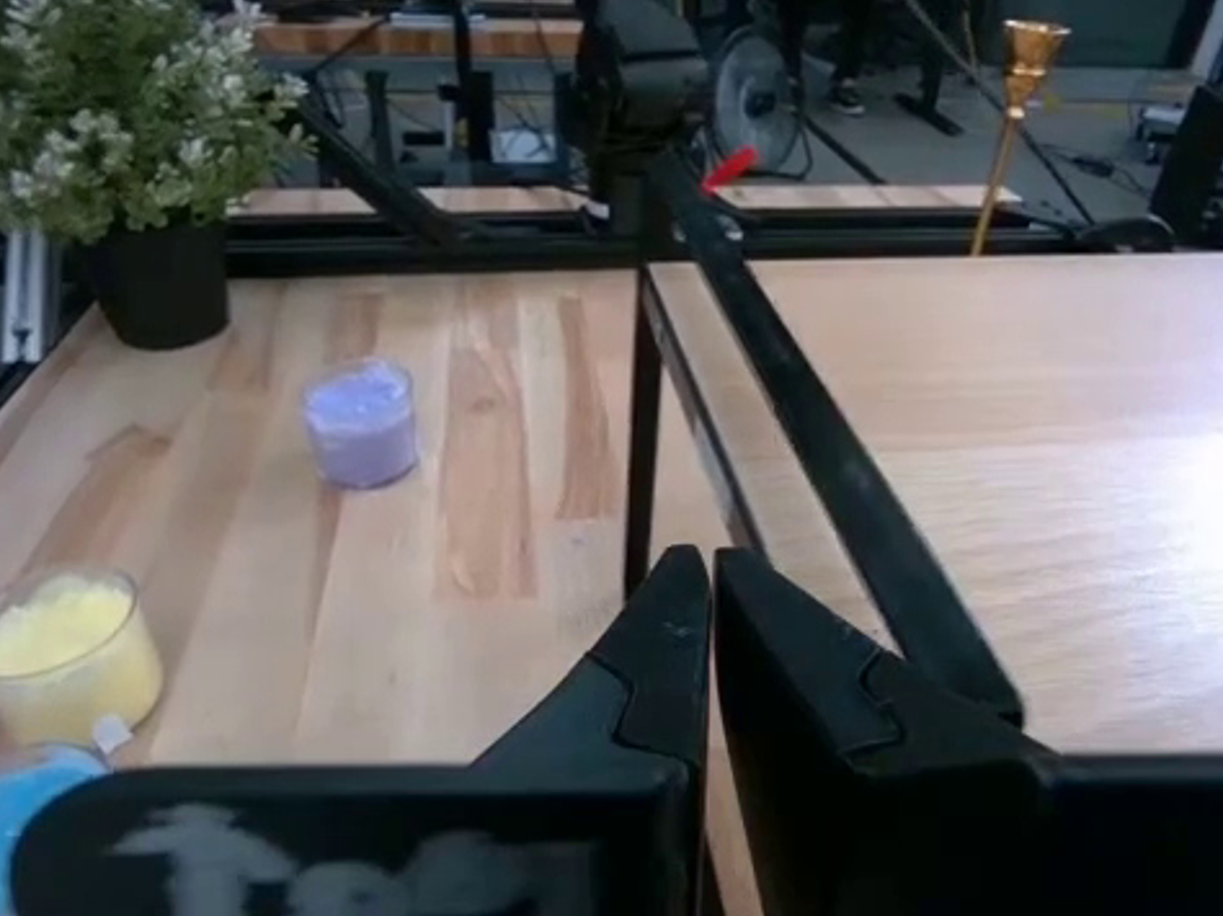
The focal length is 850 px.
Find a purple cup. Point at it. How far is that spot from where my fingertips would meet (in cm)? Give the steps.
Where the fingertips would meet: pixel (727, 592), depth ≈ 10.9 cm
Purple cup: pixel (354, 403), depth ≈ 39.1 cm
Forward = object depth - fingertip depth = 39.1 - 10.9 = 28.2 cm
Right of the fingertips ≈ -14.6 cm
Down from the fingertips ≈ -3.9 cm
Distance = √(forward² + right² + down²) = √(28.2² + (-14.6)² + (-3.9)²) = 32.0 cm
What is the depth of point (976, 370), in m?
0.22
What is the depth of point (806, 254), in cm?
65.1
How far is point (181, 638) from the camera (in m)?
0.32
